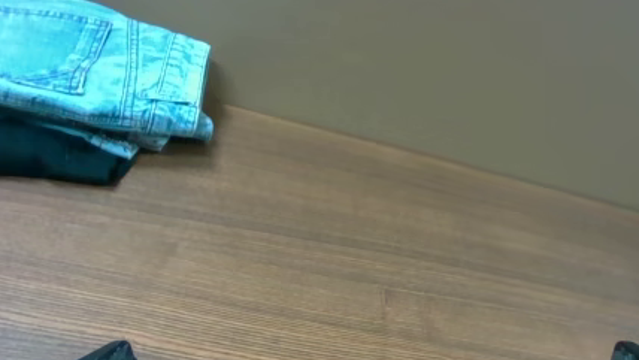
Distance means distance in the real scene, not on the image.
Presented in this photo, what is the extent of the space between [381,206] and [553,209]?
25.0cm

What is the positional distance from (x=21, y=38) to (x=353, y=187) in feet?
1.09

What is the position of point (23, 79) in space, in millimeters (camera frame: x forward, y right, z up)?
(426, -239, 81)

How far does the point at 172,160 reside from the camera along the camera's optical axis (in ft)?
1.55

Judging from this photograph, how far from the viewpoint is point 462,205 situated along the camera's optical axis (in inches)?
21.01

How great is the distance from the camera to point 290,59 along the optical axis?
574mm

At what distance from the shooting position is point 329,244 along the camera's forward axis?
16.36 inches

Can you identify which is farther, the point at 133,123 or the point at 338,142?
the point at 338,142

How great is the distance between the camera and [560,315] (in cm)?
39.9

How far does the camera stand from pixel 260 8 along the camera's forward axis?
0.55m

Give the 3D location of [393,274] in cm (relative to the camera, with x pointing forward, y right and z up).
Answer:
(39.8, 6.2, -7.8)

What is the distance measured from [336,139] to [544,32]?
0.27m

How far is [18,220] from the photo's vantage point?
0.36 m

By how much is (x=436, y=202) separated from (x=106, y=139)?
1.074 feet

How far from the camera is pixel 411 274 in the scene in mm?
404

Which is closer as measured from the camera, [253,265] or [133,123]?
[253,265]

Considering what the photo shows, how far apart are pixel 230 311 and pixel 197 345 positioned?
35mm

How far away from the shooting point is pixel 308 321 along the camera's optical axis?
333 millimetres

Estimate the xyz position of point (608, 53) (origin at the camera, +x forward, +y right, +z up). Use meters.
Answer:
(0.532, 0.337, 0.149)

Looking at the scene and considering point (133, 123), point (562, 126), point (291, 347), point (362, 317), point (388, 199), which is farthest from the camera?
point (562, 126)

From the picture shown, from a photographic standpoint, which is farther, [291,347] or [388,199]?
[388,199]

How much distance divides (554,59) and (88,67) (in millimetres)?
491

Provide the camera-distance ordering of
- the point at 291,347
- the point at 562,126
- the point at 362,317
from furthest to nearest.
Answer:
the point at 562,126 → the point at 362,317 → the point at 291,347
